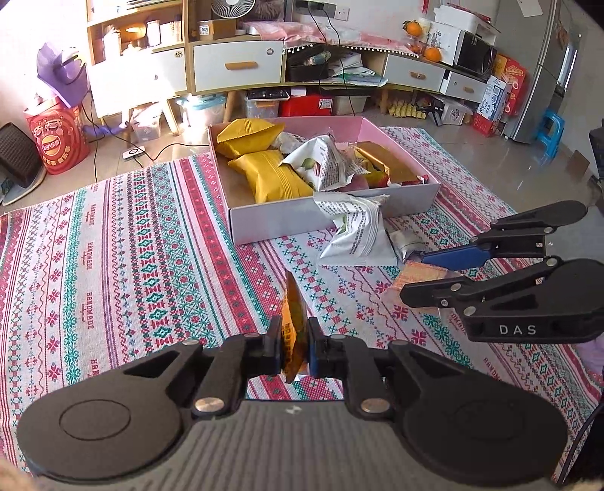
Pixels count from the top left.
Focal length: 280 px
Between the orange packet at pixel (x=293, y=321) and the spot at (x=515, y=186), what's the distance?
1783 millimetres
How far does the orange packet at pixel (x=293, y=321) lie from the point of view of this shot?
119 millimetres
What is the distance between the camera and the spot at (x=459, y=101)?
1442 millimetres
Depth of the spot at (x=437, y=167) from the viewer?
426 millimetres
